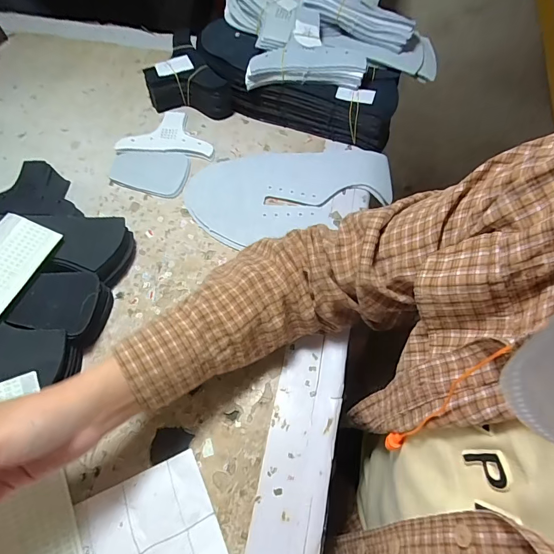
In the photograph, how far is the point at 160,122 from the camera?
546 millimetres

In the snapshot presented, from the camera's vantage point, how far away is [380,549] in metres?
0.282

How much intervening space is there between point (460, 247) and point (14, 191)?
46.3cm

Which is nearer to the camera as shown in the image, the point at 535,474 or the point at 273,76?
the point at 535,474

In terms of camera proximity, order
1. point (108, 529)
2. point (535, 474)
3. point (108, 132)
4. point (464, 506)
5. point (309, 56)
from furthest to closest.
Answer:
1. point (108, 132)
2. point (309, 56)
3. point (108, 529)
4. point (464, 506)
5. point (535, 474)

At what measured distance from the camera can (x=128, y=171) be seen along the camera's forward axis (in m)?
0.494

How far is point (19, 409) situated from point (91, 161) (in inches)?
14.37

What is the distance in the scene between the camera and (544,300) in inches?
7.99

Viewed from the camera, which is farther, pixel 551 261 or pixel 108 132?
pixel 108 132

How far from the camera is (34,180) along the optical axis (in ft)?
1.458

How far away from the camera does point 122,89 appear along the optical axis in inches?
22.82

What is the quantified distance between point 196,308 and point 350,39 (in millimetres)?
420

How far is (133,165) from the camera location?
49.8cm

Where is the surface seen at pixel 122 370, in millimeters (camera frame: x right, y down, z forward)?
(-110, 67, 276)

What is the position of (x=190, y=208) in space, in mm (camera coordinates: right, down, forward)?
(-104, -83, 470)

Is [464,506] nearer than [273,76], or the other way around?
[464,506]

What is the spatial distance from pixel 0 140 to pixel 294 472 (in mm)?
566

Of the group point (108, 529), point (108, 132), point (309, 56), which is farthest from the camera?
point (108, 132)

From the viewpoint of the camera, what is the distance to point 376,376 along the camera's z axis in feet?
1.742

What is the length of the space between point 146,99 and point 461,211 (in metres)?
0.478

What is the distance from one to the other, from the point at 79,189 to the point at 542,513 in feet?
1.759

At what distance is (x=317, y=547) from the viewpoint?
0.314m

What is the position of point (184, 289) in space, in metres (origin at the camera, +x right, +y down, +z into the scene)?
(-0.101, 0.014, 0.423)
